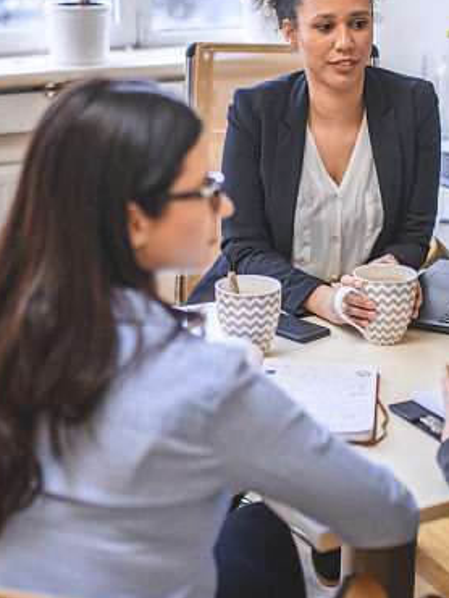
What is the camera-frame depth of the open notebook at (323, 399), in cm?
154.2
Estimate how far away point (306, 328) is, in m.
1.795
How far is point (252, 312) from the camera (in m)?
1.672
